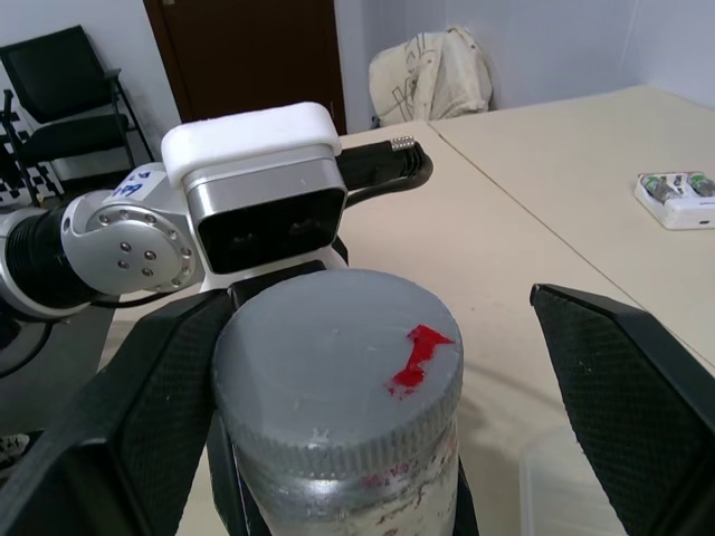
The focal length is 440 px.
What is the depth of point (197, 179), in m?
0.112
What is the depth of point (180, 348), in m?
0.070
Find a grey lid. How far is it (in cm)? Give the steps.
Location: (308, 356)
Endpoints: (213, 372), (461, 372)
Size in pixels = 461 - 213 = 248 px
Actual size ≈ 4.4 cm
Distance = focal length × actual size / size in pixels = 440 × 4.4 / 248 = 7.8 cm
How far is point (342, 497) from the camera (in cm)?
6.9
